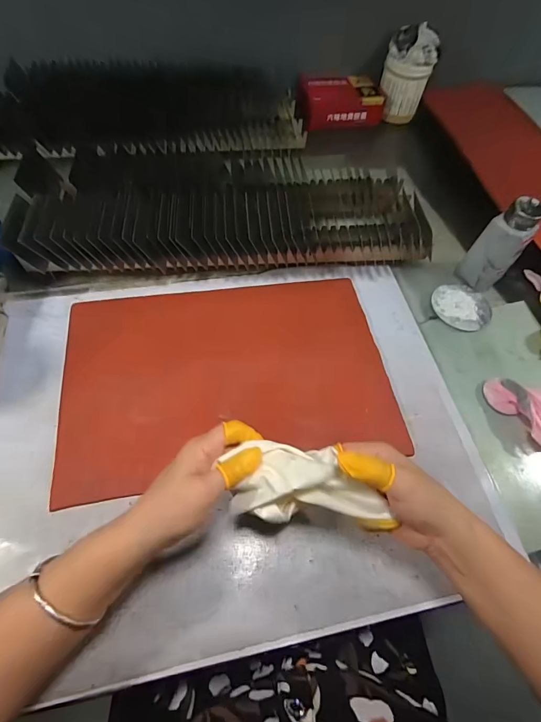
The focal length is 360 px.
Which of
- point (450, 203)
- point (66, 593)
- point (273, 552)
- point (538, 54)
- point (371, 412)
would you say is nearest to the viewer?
point (66, 593)

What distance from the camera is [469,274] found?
54.7 centimetres

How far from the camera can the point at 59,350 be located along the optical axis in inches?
17.80

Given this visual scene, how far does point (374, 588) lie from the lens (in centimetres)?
34.4

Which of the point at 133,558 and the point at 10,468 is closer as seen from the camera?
the point at 133,558

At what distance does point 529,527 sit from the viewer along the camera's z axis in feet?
1.26

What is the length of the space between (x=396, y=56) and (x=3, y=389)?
90.9 centimetres

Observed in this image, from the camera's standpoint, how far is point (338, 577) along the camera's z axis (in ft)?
1.14

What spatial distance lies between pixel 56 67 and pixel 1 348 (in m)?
0.55

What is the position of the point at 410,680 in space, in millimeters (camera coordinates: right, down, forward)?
(153, 348, 394)

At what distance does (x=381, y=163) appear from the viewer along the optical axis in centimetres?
77.8

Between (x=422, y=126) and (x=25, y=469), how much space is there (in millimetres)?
946

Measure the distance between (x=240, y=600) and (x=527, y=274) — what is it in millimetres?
610

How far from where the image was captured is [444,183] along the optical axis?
0.76 metres

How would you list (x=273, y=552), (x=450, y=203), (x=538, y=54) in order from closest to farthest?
(x=273, y=552) → (x=450, y=203) → (x=538, y=54)

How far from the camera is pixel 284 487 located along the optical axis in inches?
10.51

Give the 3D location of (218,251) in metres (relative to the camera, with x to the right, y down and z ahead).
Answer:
(-0.091, -0.191, 0.634)

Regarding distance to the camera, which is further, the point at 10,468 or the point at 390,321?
the point at 390,321

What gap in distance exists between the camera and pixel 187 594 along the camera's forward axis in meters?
0.33

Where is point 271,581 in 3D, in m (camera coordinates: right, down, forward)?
(0.001, 0.209, 0.343)

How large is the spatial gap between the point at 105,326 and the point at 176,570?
0.31m

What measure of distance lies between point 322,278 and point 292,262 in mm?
134

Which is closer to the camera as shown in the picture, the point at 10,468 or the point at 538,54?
the point at 10,468
